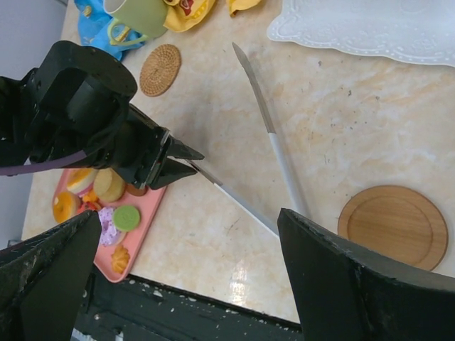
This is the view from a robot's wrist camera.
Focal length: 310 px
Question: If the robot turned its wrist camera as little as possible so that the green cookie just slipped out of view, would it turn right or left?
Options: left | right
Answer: right

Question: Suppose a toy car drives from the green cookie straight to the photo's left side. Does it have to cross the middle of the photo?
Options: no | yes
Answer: no

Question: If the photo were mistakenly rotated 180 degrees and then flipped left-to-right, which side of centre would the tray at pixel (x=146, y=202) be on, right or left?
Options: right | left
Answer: left

